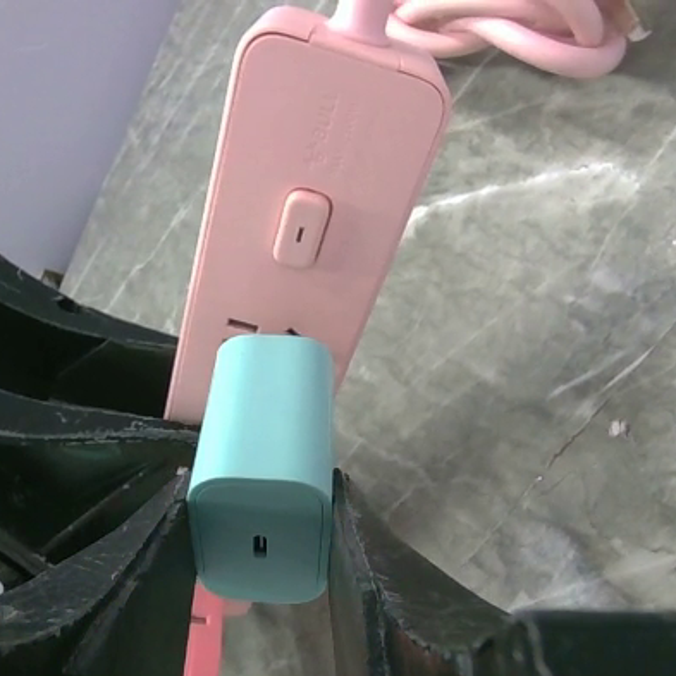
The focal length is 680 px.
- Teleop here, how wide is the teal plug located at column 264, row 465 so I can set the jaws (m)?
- around 0.026 m
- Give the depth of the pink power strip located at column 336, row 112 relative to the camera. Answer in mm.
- around 134 mm
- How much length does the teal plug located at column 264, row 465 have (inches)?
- around 2.2 in
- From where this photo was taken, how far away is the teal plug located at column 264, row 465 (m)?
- around 0.123 m
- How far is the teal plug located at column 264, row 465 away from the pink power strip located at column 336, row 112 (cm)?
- around 7.1 cm
